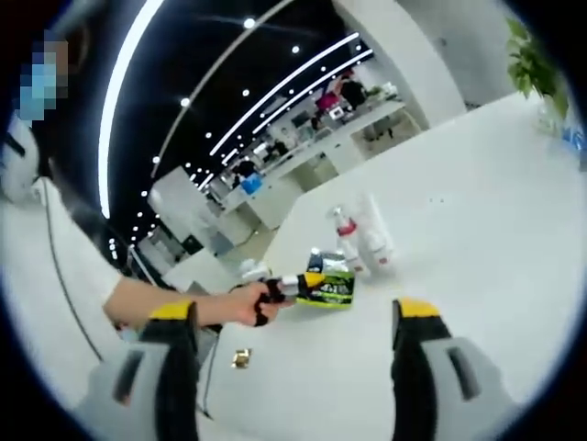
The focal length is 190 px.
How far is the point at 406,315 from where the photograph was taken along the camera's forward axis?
0.08 meters

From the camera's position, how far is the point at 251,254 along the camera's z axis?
3.16 metres

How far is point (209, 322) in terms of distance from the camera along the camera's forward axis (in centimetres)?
30.7

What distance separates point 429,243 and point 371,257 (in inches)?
5.48

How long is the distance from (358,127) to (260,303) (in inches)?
92.37

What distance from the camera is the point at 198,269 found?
1.89 meters

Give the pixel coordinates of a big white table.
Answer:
(477, 239)

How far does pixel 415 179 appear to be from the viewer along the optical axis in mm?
523

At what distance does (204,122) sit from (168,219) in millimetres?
2476

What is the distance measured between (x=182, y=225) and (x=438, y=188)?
4.83m

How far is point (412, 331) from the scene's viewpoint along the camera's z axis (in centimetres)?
6.6

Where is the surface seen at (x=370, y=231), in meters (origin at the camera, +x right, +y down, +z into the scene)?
(0.133, 0.025, 0.318)

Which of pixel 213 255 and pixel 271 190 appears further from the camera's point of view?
pixel 271 190

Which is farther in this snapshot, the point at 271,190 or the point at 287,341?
the point at 271,190

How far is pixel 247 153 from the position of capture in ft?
16.29

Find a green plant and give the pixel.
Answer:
(530, 50)

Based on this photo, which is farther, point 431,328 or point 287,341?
point 287,341

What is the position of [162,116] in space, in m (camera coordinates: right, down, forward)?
(-2.204, -1.704, 2.325)

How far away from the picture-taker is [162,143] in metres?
2.93
